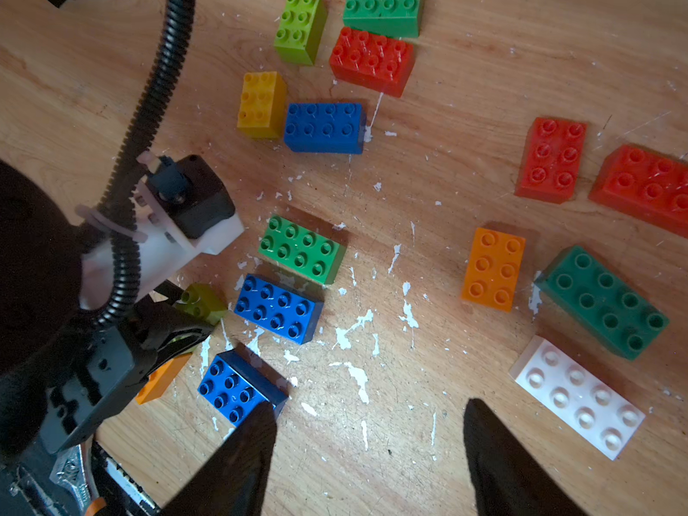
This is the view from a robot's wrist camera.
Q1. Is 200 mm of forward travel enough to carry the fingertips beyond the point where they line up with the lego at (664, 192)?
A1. yes

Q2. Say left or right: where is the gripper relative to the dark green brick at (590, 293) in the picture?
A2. left

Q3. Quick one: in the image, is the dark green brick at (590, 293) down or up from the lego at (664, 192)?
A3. down

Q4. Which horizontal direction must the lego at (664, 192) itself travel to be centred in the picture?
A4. left

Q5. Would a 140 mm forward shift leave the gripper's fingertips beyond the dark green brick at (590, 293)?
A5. yes

